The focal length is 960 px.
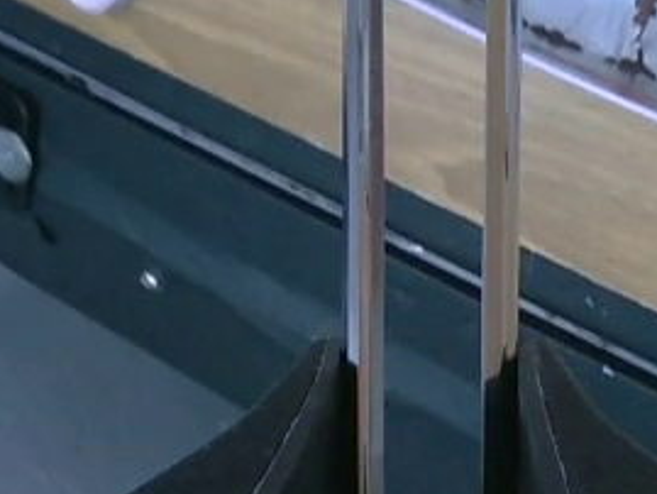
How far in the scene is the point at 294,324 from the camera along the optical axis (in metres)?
0.460

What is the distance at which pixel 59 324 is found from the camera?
565 mm

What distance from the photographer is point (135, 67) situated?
0.461 m

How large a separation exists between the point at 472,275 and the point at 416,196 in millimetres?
40

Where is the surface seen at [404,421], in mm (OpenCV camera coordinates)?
(36, 80, 443)

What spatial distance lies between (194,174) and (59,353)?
0.173 meters

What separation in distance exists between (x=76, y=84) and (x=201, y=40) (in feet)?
0.308

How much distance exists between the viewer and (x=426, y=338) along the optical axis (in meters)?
0.419

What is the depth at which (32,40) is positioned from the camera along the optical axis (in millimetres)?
496

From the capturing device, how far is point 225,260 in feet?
1.542

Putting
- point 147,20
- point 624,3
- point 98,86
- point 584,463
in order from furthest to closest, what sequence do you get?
point 98,86 > point 147,20 > point 624,3 > point 584,463

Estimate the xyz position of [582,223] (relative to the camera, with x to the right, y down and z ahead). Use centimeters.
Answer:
(9.6, -0.9, 35.3)

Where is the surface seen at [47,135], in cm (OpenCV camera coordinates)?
(-14.0, -5.7, 51.2)

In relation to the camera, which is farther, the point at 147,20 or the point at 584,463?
the point at 147,20

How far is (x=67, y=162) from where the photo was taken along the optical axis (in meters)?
0.511

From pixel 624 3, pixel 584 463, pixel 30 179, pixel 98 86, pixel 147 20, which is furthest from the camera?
pixel 30 179

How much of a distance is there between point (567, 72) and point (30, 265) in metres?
0.370

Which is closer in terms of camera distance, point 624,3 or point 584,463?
point 584,463

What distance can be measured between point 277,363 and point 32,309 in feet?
0.573

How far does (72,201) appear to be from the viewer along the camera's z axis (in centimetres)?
51.9

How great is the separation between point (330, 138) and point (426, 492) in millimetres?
173

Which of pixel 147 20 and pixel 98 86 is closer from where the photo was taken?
pixel 147 20

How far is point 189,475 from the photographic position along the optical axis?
95 millimetres
